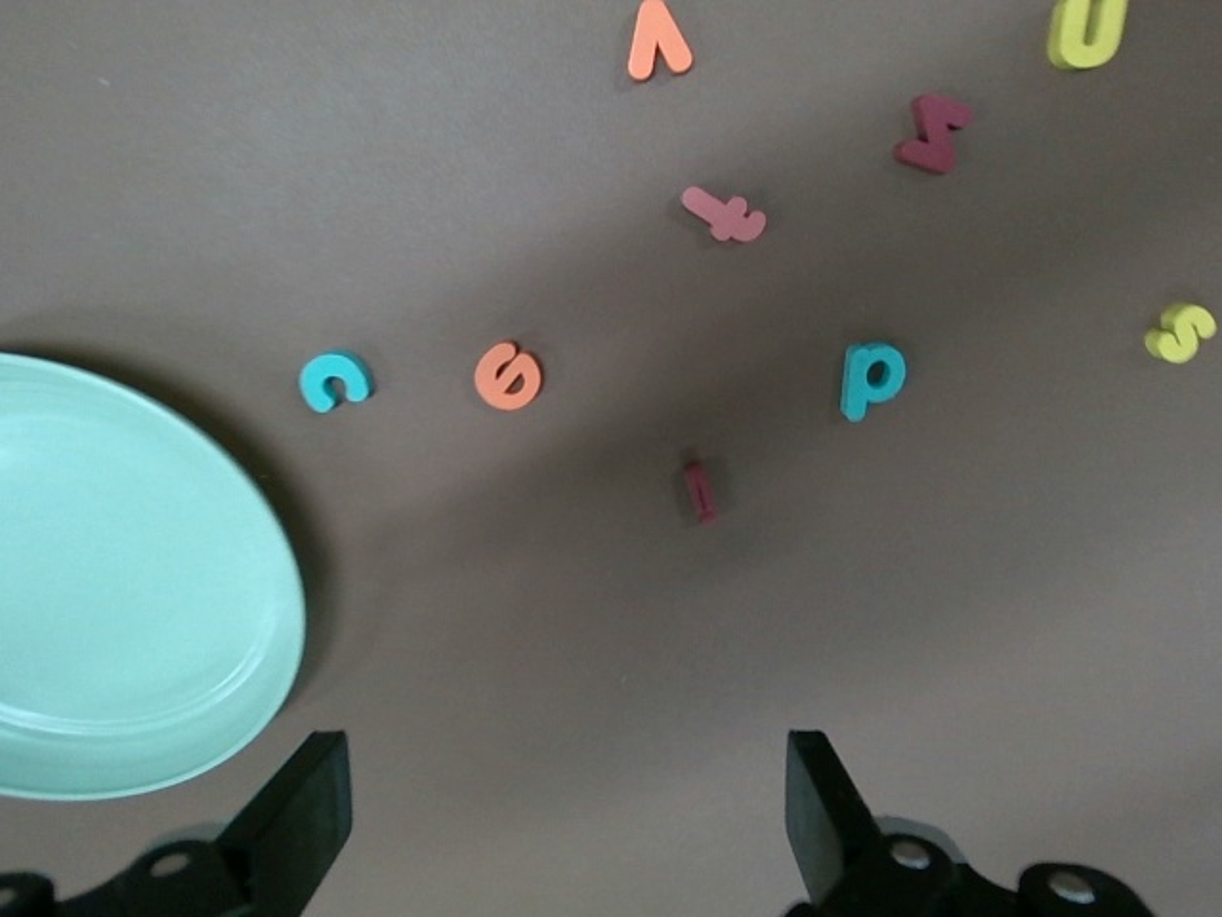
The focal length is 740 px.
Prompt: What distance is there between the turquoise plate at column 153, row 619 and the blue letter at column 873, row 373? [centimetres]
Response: Approximately 32.4 centimeters

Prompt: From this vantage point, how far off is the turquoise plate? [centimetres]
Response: Approximately 31.3 centimeters

